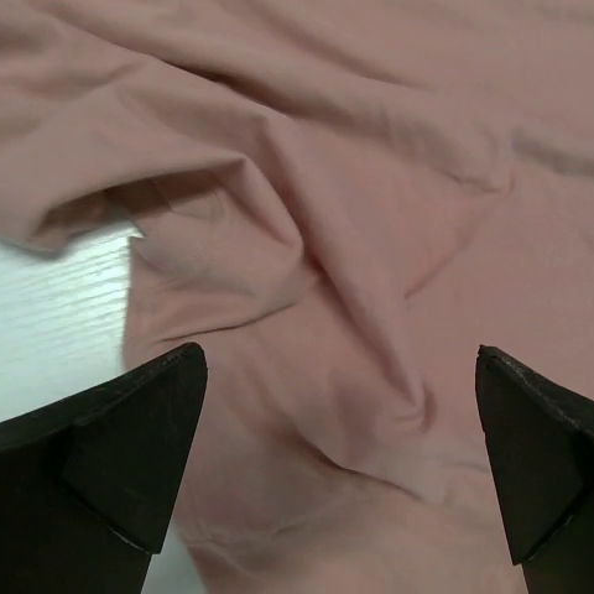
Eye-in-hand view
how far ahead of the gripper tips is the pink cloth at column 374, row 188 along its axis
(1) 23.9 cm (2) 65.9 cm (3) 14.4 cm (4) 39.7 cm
3
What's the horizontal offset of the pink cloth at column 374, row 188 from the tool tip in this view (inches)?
0.6 in to the right
